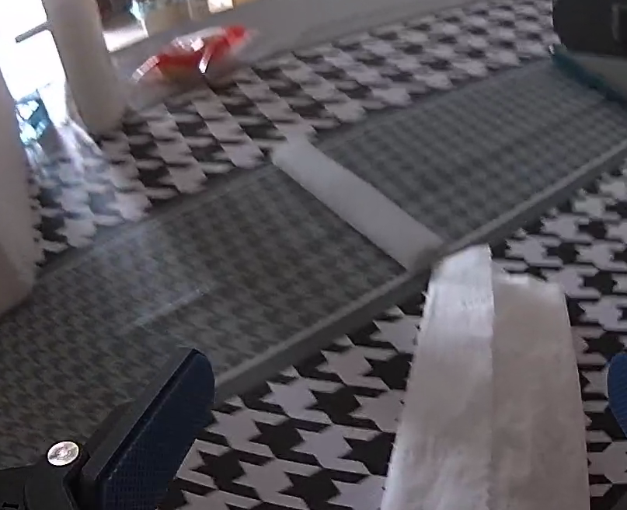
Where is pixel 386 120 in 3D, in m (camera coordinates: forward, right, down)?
(0.281, 0.043, -0.081)

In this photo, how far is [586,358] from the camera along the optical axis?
161mm

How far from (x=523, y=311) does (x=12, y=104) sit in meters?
0.361

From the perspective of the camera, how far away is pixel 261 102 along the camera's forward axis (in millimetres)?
314

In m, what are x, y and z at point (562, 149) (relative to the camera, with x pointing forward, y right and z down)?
(0.244, 0.142, -0.060)

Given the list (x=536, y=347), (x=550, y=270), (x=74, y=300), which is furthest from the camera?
(x=74, y=300)

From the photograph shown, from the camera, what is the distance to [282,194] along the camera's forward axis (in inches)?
9.75

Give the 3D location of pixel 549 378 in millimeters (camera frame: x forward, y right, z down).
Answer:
(150, 81, 45)

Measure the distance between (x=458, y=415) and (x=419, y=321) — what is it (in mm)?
48

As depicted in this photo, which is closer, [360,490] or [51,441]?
[360,490]

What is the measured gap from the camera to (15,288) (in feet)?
0.694

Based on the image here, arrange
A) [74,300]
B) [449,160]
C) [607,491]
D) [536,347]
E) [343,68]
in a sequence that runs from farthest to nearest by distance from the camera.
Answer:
1. [343,68]
2. [449,160]
3. [74,300]
4. [536,347]
5. [607,491]

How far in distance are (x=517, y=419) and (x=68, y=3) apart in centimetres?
32.7

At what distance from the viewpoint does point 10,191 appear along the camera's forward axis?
235 mm

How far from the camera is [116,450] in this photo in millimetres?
77

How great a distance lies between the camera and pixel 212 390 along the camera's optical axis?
0.367 ft

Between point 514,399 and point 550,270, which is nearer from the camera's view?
point 514,399

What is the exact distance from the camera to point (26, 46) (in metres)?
2.817

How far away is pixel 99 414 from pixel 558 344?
18.2 centimetres

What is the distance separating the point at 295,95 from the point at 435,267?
175mm

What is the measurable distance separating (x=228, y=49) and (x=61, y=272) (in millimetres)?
210

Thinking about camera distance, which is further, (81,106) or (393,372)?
(81,106)

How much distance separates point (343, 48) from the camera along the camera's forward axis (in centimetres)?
35.9
